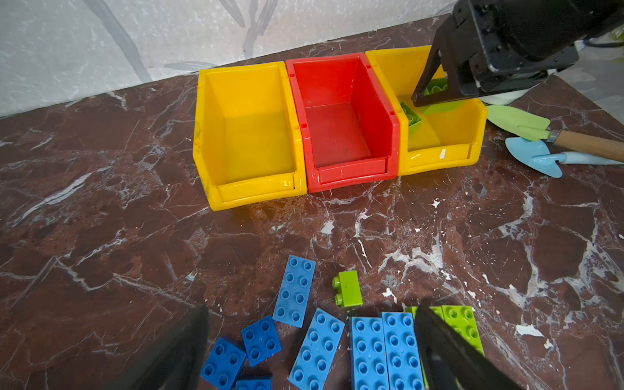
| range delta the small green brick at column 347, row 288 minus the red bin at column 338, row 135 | -12cm |
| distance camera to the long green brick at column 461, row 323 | 23cm |
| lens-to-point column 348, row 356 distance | 23cm |
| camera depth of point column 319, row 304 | 25cm |
